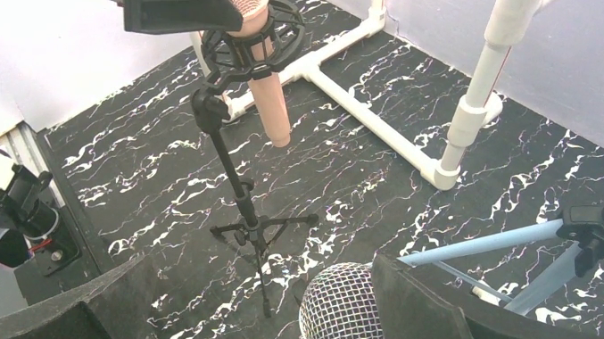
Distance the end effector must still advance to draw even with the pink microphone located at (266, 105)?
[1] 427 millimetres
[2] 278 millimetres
[2] 278 millimetres
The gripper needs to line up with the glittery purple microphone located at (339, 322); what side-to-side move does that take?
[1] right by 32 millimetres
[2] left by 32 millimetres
[1] right by 32 millimetres
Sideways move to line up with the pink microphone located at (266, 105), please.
Right by 3 millimetres
